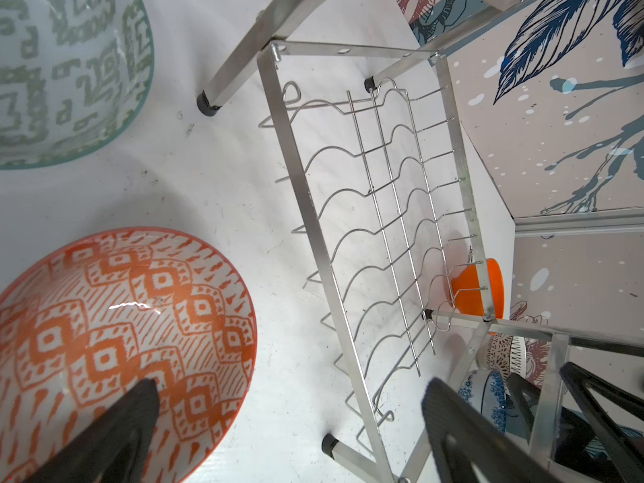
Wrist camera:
How deep is the green-patterned bowl at column 28, row 76 relative to the fingertips, in the gripper's pointing direction? Roughly is fine. 10 cm.
How far laterally do the gripper fingers have to travel to be aligned with the green-patterned bowl at column 28, row 76? Roughly is fine. Left by 13 cm.
Homework: given the wrist camera view, must the robot's hand move up or down to point directly at the green-patterned bowl at column 28, row 76? Up.
Which way must you shift to be aligned with the orange-red patterned bowl at column 133, row 306: left or right? Left.
